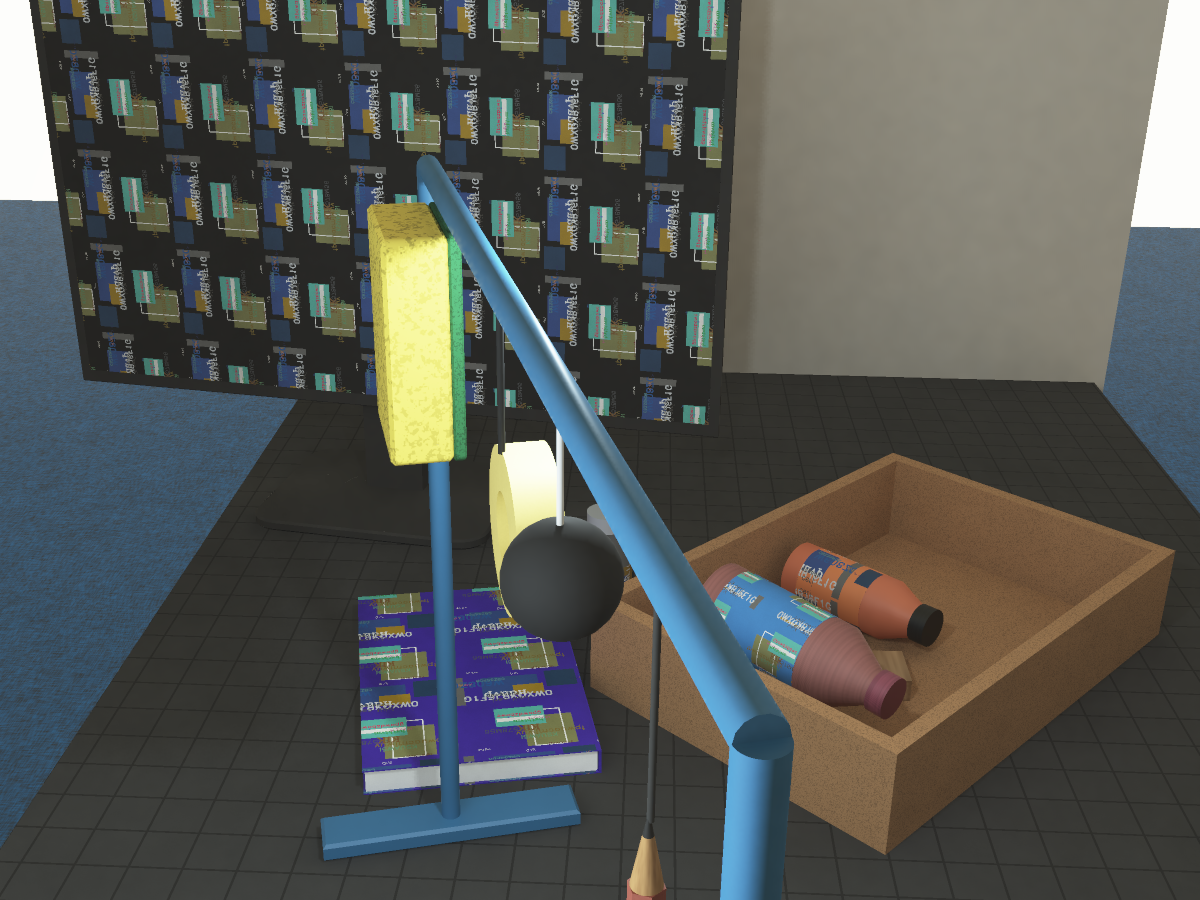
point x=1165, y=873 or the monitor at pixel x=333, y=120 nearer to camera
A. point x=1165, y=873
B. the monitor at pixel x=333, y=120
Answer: A.
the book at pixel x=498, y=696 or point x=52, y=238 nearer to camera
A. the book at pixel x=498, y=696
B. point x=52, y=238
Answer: A.
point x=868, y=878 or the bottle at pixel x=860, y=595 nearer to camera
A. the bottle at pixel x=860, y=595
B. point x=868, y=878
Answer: B.
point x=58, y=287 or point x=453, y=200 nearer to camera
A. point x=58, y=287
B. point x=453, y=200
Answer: B.
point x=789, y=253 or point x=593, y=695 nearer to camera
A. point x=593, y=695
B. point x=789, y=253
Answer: A.
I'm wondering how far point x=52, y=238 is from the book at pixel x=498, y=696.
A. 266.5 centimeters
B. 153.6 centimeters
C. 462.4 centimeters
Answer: C.
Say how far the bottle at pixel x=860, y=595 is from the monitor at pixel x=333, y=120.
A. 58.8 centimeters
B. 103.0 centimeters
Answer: A.
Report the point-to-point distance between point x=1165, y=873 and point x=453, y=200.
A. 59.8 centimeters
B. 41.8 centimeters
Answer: A.
